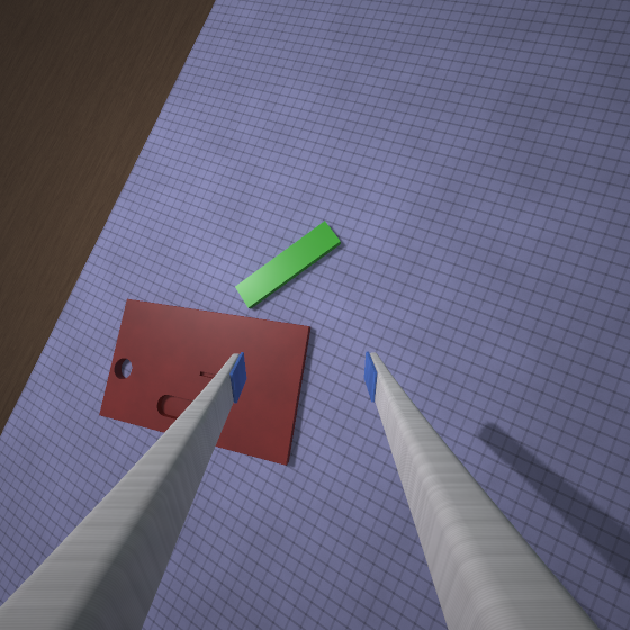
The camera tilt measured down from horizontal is 77°.
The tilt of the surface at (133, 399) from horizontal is 0°.
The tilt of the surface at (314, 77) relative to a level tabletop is 0°.
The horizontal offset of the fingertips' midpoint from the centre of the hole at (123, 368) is 0.22 m.
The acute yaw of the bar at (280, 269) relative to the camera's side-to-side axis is 34°.
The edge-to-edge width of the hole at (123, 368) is 0.02 m.
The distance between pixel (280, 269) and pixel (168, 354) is 0.15 m.
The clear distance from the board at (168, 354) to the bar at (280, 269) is 0.01 m.
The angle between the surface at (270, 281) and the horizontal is 1°.
